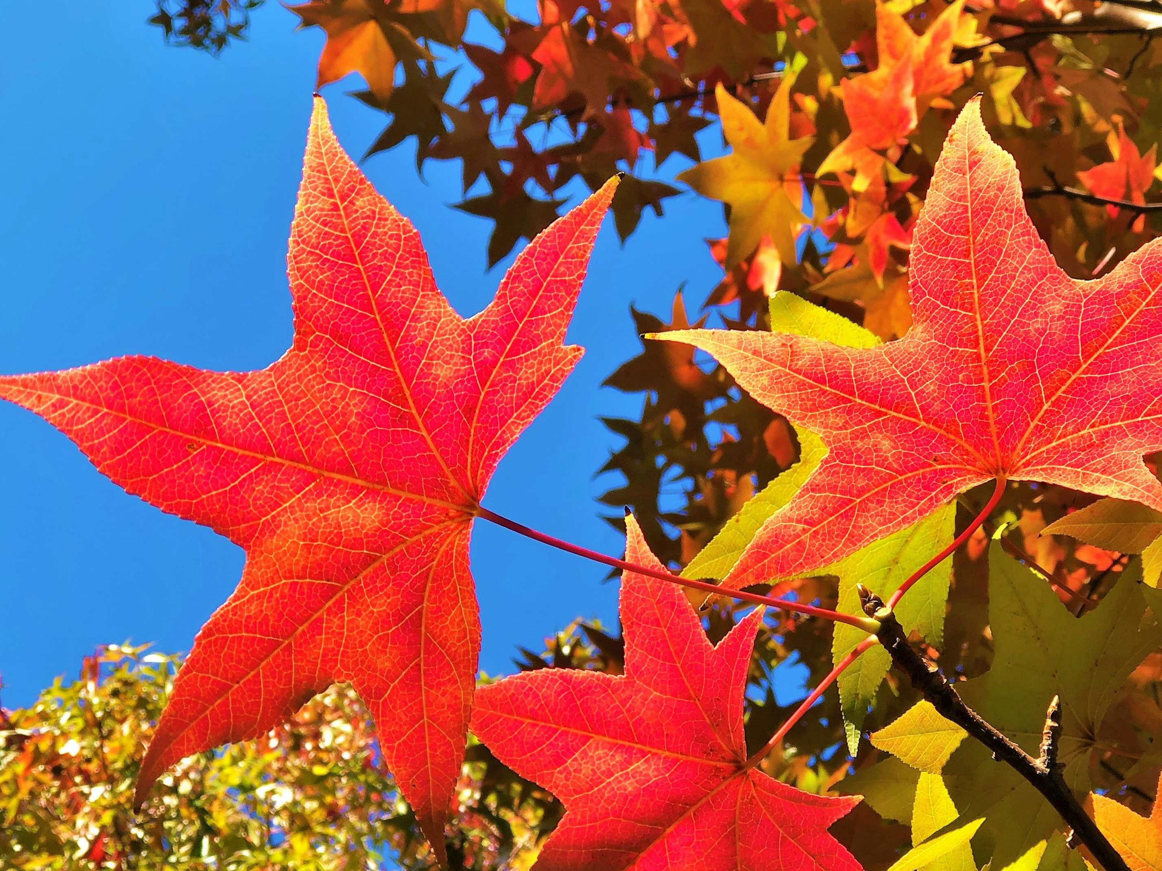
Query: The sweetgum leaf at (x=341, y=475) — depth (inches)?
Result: 9.1 inches from the camera.
